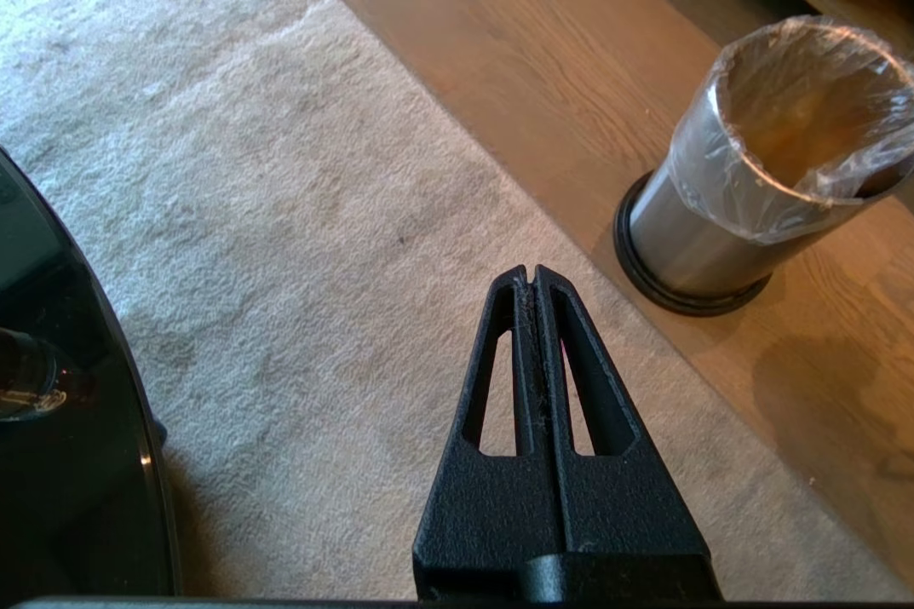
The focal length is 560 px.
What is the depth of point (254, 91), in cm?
85.5
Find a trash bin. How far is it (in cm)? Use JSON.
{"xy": [813, 120], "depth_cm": 60.3}
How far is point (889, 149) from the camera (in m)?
0.514
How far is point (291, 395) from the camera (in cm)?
72.2
